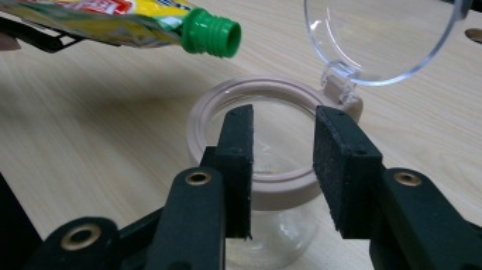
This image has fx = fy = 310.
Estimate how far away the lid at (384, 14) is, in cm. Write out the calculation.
Physical size ≈ 7.6 cm
Edges: (305, 14), (465, 14)
Apparent size = 465 - 305 = 160 px
Distance = focal length · physical size / apparent size = 310 · 7.6 / 160 = 14.7 cm
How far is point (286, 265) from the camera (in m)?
0.19
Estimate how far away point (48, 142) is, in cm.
25.7
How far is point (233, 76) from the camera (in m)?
0.33
